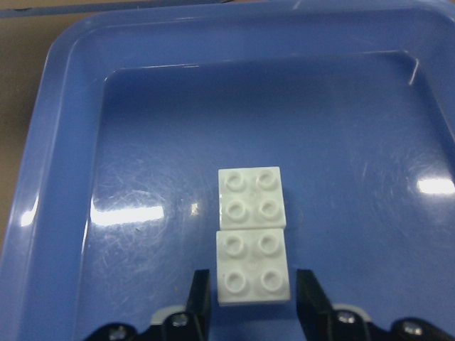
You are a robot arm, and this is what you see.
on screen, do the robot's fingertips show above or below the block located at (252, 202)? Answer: Below.
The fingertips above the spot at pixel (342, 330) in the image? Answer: Yes.
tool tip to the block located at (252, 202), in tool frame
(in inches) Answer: Left by 0.0 inches, up by 1.7 inches and forward by 0.3 inches.
